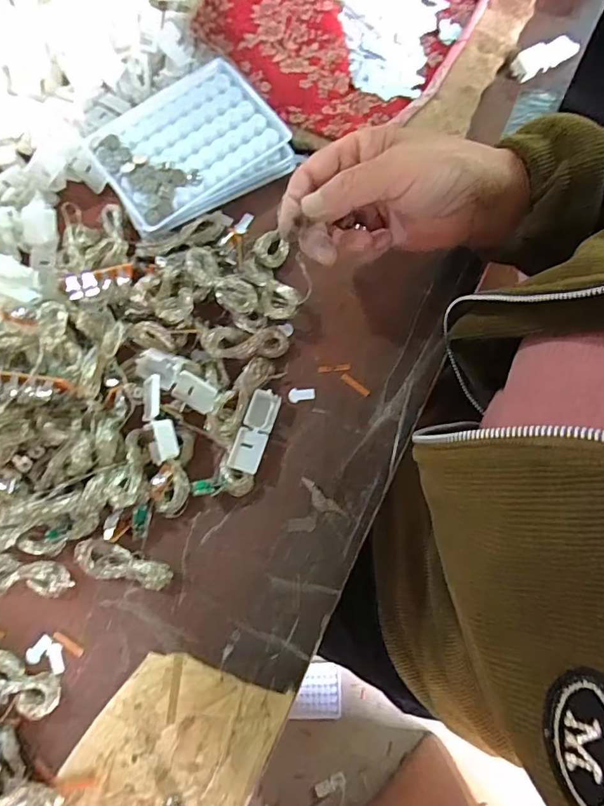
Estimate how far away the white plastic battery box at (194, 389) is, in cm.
32.3
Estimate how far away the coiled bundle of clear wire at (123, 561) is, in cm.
30.7
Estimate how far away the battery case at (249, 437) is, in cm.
32.6
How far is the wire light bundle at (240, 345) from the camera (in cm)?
33.3
